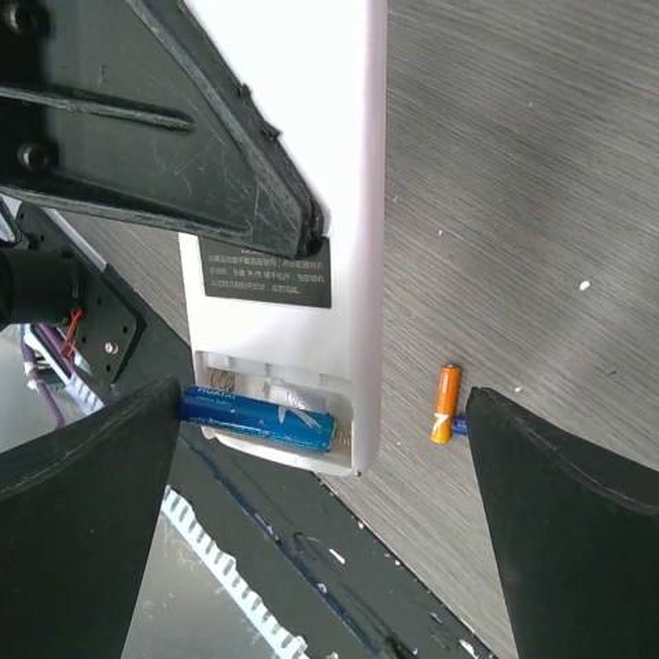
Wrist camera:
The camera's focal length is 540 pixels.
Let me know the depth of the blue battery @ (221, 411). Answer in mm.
Around 143 mm
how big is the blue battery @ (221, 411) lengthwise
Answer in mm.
Around 43 mm
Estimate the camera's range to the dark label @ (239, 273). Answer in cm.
Around 13.4 cm
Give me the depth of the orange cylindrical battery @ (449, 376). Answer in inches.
Around 11.5 in
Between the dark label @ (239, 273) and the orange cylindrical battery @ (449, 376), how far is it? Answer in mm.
Around 184 mm
